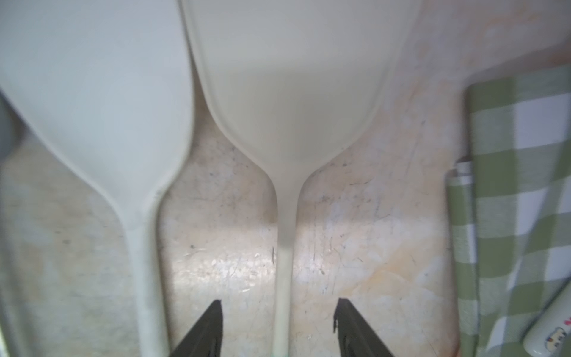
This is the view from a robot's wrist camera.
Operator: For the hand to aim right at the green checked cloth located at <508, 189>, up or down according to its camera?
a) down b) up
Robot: b) up
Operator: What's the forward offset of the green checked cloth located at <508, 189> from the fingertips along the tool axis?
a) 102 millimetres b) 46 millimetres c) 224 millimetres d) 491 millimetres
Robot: b) 46 millimetres
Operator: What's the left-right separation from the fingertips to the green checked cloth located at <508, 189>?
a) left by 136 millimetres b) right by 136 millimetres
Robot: b) right by 136 millimetres
